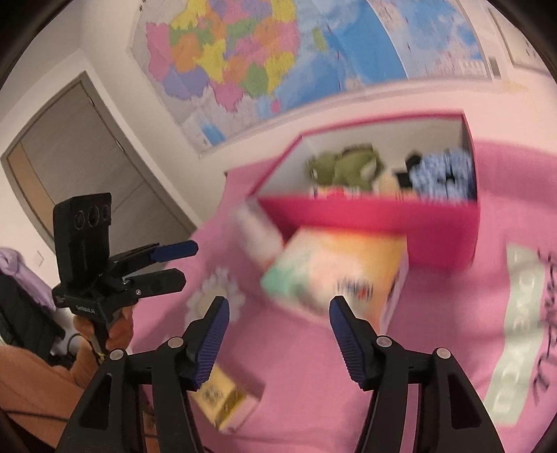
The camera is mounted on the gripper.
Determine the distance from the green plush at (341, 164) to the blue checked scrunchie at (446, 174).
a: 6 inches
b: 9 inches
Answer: a
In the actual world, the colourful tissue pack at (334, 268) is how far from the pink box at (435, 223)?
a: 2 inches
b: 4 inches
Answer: b
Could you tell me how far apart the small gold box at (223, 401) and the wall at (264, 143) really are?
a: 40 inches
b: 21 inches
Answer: b
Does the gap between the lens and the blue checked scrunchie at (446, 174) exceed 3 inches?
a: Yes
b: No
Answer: a
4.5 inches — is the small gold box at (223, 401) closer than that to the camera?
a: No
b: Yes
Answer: a
